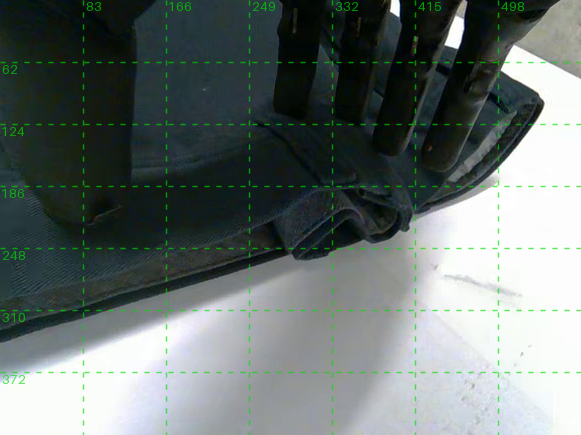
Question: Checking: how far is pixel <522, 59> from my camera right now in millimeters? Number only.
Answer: 518

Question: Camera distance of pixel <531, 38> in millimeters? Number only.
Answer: 557

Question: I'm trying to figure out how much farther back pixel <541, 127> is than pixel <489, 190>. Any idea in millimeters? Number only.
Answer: 97

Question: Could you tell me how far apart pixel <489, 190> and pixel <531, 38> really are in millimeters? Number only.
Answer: 458

